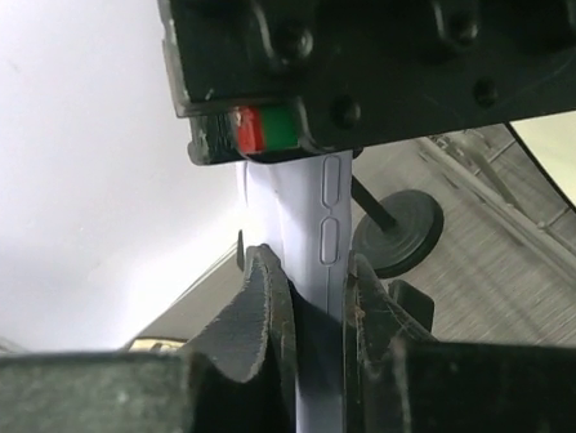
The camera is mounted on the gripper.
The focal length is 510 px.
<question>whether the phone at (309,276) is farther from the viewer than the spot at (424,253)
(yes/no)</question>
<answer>no</answer>
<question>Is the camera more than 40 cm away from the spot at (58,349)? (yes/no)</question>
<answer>yes</answer>
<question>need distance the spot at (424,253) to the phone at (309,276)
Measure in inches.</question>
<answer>I get 16.2 in.</answer>
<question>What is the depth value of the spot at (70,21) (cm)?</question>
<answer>Approximately 63.1 cm.</answer>
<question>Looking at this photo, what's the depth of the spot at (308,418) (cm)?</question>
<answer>Roughly 12.6 cm.</answer>
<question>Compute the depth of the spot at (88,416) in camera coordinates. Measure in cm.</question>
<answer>The depth is 3.3 cm.</answer>
